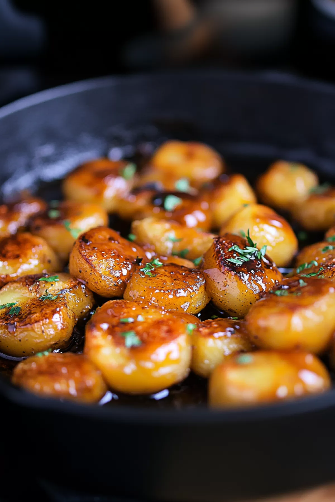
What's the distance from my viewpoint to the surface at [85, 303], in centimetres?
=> 36.3 centimetres.
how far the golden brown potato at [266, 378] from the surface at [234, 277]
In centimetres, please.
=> 6.8 centimetres.
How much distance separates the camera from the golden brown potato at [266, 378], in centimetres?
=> 29.0 centimetres.
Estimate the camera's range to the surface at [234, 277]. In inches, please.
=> 13.7 inches.
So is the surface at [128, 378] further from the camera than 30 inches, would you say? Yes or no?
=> No.
